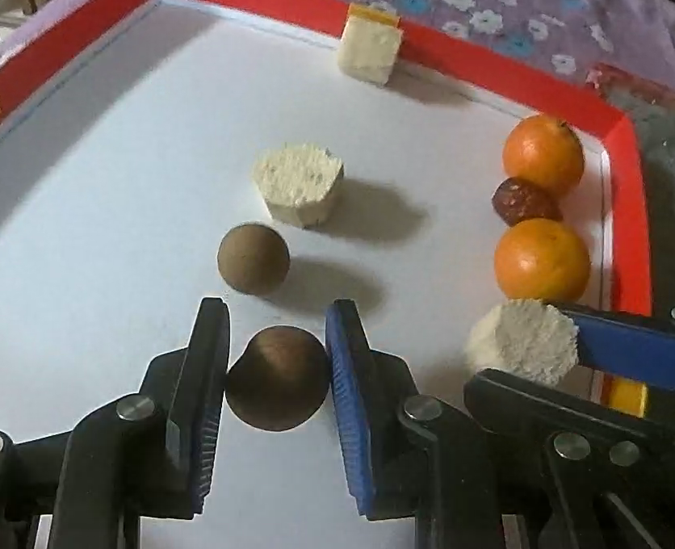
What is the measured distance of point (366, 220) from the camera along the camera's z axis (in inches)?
6.89

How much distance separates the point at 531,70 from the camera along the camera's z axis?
202 millimetres

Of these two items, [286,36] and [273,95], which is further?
[286,36]

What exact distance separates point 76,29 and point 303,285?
0.162 metres

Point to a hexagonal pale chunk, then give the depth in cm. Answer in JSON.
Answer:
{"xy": [298, 185], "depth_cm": 15.7}

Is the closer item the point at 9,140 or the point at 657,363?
the point at 657,363

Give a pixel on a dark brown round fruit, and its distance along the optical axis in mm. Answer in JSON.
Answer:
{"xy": [278, 378], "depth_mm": 109}

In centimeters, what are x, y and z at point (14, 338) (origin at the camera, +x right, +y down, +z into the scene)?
(-10.1, 2.4, 13.3)

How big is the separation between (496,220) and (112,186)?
0.478 ft

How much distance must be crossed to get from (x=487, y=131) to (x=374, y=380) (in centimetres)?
15.6

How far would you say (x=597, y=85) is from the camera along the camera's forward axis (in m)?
0.246

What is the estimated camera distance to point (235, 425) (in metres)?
0.134

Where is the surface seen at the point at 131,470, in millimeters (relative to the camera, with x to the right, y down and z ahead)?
(-31, 32, 70)

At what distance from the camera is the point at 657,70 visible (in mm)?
286

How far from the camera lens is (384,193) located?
183 mm

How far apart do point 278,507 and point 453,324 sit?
79mm

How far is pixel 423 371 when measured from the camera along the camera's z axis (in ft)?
0.493

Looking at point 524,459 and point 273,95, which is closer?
point 524,459

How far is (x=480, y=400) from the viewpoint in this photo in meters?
0.122

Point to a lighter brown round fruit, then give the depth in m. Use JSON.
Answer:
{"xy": [252, 257], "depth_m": 0.137}
